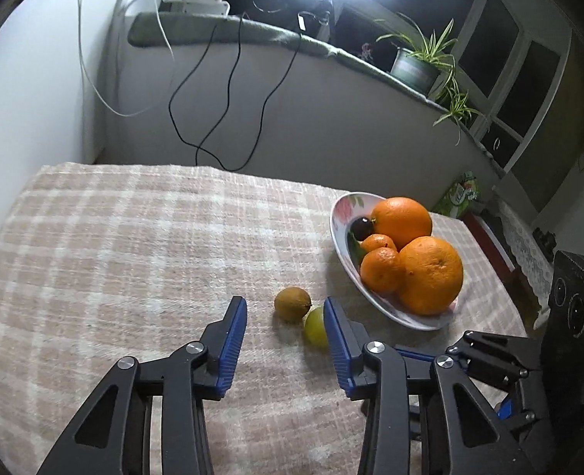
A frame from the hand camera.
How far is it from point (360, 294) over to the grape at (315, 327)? approx 7.9 centimeters
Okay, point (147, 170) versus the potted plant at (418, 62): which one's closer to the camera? Looks like point (147, 170).
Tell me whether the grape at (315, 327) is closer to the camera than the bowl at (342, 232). yep
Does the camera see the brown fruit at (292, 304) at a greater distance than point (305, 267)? nope
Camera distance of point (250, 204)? Roughly 24.7 centimeters.
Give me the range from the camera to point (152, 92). Roughly 35.8 centimeters from the viewpoint.
